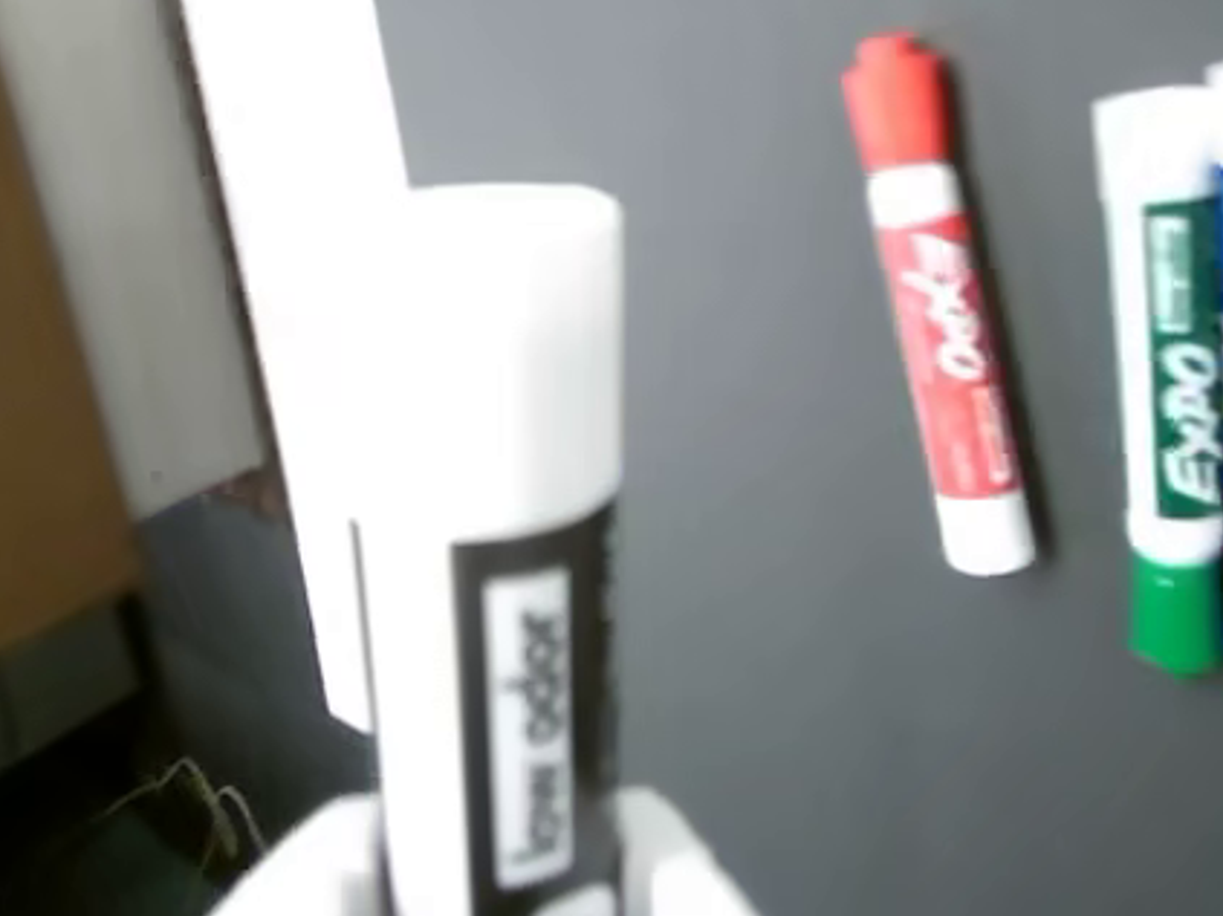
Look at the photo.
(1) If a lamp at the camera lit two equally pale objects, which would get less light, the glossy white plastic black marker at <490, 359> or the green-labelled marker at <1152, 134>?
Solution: the green-labelled marker
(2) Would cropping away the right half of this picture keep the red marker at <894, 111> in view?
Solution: no
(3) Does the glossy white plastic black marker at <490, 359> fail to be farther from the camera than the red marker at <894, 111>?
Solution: yes
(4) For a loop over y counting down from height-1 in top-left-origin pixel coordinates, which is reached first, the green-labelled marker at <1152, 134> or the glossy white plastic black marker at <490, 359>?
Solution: the glossy white plastic black marker
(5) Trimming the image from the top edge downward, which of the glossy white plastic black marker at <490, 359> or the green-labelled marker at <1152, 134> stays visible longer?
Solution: the glossy white plastic black marker
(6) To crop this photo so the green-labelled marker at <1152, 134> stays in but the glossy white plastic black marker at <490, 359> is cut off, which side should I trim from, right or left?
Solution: left
